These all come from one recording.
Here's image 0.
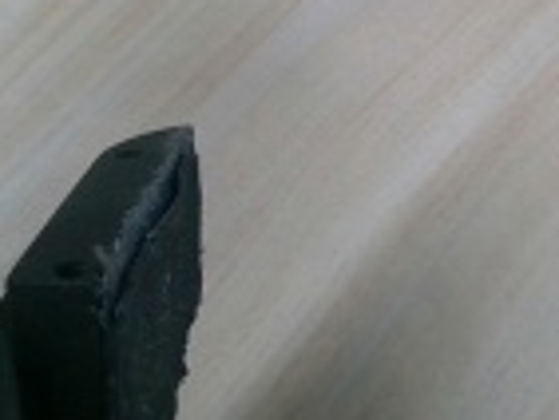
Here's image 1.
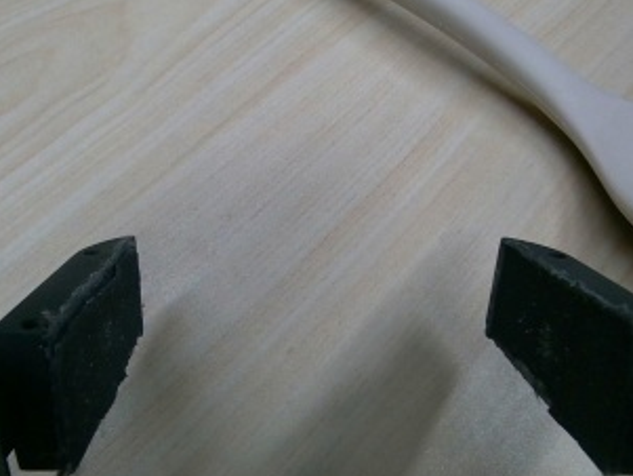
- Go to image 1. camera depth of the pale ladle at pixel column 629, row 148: 14.8 centimeters
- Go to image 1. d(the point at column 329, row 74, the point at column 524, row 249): 8.9 centimeters
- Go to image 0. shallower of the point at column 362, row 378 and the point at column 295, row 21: The point at column 362, row 378
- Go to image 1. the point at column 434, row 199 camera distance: 13.4 centimeters
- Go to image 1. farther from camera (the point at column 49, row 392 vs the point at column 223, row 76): The point at column 223, row 76
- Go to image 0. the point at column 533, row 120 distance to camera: 16.6 centimeters
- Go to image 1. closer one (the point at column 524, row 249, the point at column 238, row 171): The point at column 524, row 249
